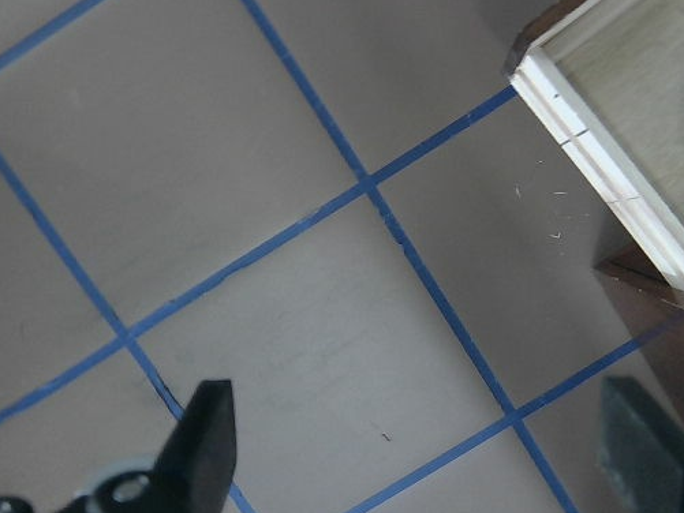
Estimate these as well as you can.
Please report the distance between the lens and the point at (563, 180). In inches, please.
approximately 19.8 inches
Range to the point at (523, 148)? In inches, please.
approximately 19.6 inches
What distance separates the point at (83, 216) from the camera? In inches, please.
approximately 19.8 inches
